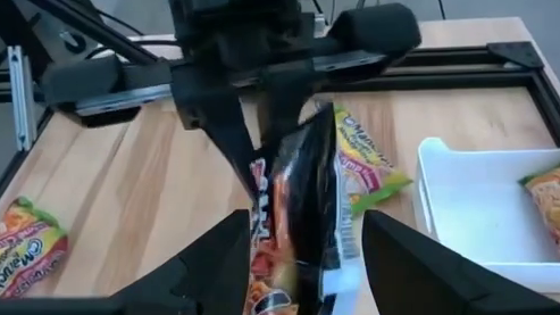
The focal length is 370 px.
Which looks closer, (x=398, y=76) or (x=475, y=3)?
(x=398, y=76)

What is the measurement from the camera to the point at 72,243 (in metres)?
0.438

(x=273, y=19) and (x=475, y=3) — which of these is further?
(x=475, y=3)

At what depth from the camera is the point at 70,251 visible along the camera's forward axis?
0.432 meters

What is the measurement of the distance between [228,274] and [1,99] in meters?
0.732

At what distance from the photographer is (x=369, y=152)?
43.4 centimetres

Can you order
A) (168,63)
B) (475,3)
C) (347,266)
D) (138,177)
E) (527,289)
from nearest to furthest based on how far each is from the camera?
(527,289) < (347,266) < (168,63) < (138,177) < (475,3)

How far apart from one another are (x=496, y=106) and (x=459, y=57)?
9.6cm

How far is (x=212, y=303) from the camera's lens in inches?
2.56

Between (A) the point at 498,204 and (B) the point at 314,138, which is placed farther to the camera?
(A) the point at 498,204

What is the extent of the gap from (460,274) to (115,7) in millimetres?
2711

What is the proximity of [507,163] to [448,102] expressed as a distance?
14.7cm

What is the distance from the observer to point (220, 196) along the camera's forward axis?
18.22 inches

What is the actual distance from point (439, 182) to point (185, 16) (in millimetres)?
361

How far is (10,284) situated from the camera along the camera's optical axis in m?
0.384

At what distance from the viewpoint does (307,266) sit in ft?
0.447

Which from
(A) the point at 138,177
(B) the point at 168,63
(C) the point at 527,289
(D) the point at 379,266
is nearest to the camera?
(C) the point at 527,289

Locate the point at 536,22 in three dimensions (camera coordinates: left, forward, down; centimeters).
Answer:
(-131.3, 189.3, -69.2)

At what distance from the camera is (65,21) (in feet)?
1.690

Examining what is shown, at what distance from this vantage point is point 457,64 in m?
0.559

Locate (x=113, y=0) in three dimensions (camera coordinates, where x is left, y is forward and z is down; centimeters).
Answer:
(109.9, 240.8, -102.9)

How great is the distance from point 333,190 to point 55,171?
0.511m

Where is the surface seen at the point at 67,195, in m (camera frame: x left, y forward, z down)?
(0.286, 0.487, 0.050)
